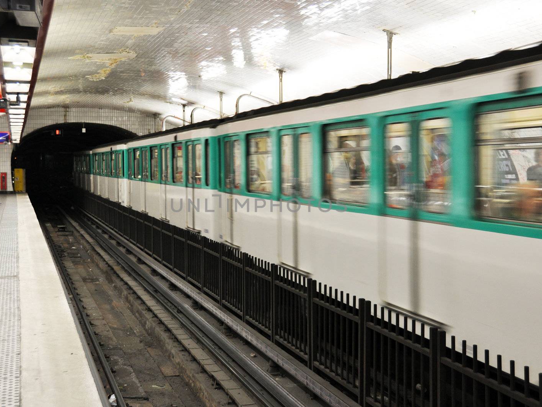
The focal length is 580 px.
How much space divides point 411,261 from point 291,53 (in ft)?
37.0

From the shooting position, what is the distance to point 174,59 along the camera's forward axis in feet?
56.4

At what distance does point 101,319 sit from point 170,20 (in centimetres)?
682

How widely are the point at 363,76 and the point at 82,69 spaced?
9.23 meters

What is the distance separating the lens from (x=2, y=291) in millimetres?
6821

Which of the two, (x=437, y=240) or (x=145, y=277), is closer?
(x=437, y=240)

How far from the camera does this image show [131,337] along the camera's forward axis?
30.9 feet

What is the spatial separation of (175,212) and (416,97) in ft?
26.7

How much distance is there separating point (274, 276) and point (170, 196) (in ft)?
22.5

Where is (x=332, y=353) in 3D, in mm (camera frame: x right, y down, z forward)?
(629, 1546, 5962)

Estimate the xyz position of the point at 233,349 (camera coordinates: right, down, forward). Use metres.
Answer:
(-0.46, 1.78, 7.06)

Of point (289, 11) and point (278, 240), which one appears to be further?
point (289, 11)

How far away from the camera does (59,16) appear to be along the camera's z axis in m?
12.1

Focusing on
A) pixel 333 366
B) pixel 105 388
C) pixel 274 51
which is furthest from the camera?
pixel 274 51

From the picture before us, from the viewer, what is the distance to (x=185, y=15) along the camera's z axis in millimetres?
12608

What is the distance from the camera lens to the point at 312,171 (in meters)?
6.51

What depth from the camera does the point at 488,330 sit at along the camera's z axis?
158 inches

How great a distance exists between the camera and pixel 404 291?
4950 millimetres

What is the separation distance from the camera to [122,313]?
10975 mm

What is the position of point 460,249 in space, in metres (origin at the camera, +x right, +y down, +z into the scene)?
(1.41, 0.34, 4.32)

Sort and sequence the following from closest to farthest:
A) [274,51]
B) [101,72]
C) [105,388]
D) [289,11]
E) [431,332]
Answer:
[431,332] < [105,388] < [289,11] < [274,51] < [101,72]

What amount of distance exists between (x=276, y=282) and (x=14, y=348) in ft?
8.80
